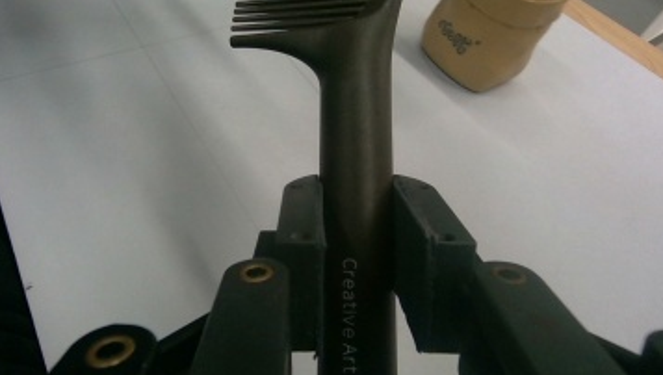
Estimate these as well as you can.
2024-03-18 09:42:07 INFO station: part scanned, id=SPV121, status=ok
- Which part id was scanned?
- The scanned part id was SPV121.
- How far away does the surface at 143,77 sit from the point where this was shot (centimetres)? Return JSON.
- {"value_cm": 27.2}
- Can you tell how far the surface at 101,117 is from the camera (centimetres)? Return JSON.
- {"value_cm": 24.6}
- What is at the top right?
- A tan container with dark lettering
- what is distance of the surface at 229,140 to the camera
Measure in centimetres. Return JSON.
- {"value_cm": 25.2}
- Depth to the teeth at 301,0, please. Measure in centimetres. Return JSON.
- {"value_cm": 9.5}
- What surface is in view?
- A white tabletop
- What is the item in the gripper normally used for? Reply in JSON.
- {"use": "combing hair"}
